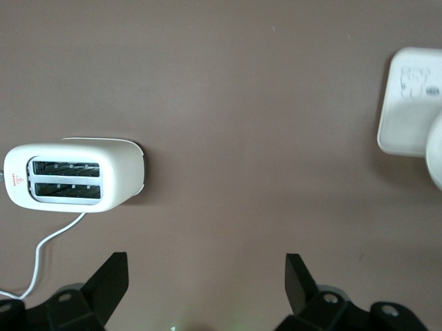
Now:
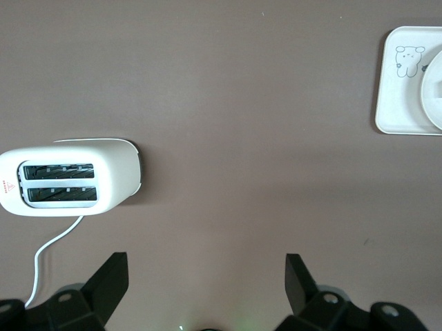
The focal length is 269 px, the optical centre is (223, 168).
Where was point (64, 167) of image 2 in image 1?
[71, 165]
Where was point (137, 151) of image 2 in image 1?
[143, 153]
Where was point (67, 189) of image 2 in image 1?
[72, 185]
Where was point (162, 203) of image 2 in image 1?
[163, 205]
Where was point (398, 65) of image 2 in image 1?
[403, 86]
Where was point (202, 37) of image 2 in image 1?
[213, 47]
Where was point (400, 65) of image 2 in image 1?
[404, 86]
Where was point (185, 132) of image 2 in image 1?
[190, 137]
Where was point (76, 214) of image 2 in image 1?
[79, 210]
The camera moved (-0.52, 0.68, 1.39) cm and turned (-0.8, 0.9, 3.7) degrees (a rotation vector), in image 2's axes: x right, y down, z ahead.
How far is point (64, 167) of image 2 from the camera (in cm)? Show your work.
Same point in image 1: (71, 165)
Lens distortion: small
Without the rotation = (71, 165) rotated by (0.8, -0.9, -3.7) degrees = (65, 171)
Disparity in y = 171 − 167 = 4 px, too small to triangulate
Estimated depth ≈ 52.8 cm
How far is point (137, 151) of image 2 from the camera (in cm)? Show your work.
Same point in image 1: (143, 153)
Lens distortion: small
Without the rotation = (143, 153) rotated by (0.8, -0.9, -3.7) degrees = (137, 155)
Disparity in y = 155 − 151 = 4 px, too small to triangulate
Estimated depth ≈ 61.7 cm
